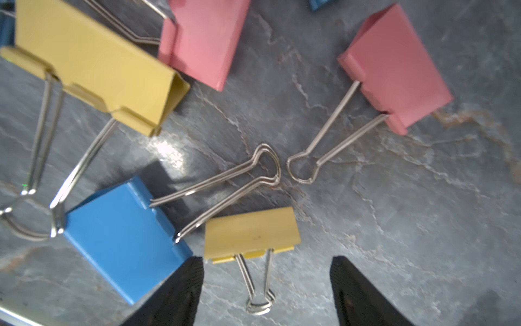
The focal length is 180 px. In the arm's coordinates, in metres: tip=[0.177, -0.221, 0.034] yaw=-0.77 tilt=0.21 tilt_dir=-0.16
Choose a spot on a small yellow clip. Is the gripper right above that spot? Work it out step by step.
Small yellow clip: pixel (251, 232)
Spot straight below the gripper: (256, 231)
Offset right in the image ≈ -0.004 m
Offset up in the image ≈ 0.011 m
Image right, in the arm's axes = (cos(yaw), sin(yaw)) = (cos(-0.77), sin(-0.77)) = (0.718, -0.696)
Image up, in the arm's axes = (-sin(yaw), cos(yaw)) = (0.696, 0.718)
Move = offset right × image right + offset up × image up = -0.004 × (0.718, -0.696) + 0.011 × (0.696, 0.718) = (0.005, 0.011) m
Goal = tip + move = (0.177, -0.221) + (0.005, 0.011) = (0.182, -0.210) m
Distance to move = √(0.005² + 0.011²) = 0.012 m
Lined up (within 0.02 m)? 0.012 < 0.02, so yes
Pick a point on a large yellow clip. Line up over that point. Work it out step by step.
Large yellow clip: pixel (95, 68)
Spot straight below the gripper: (256, 231)
Offset right in the image ≈ -0.058 m
Offset up in the image ≈ 0.086 m
Image right, in the arm's axes = (cos(yaw), sin(yaw)) = (cos(-0.77), sin(-0.77)) = (0.718, -0.696)
Image up, in the arm's axes = (-sin(yaw), cos(yaw)) = (0.696, 0.718)
Move = offset right × image right + offset up × image up = -0.058 × (0.718, -0.696) + 0.086 × (0.696, 0.718) = (0.018, 0.102) m
Goal = tip + move = (0.177, -0.221) + (0.018, 0.102) = (0.195, -0.119) m
Distance to move = √(0.018² + 0.102²) = 0.104 m
Lined up before moving (within 0.02 m)? 0.104 ≥ 0.02, so no
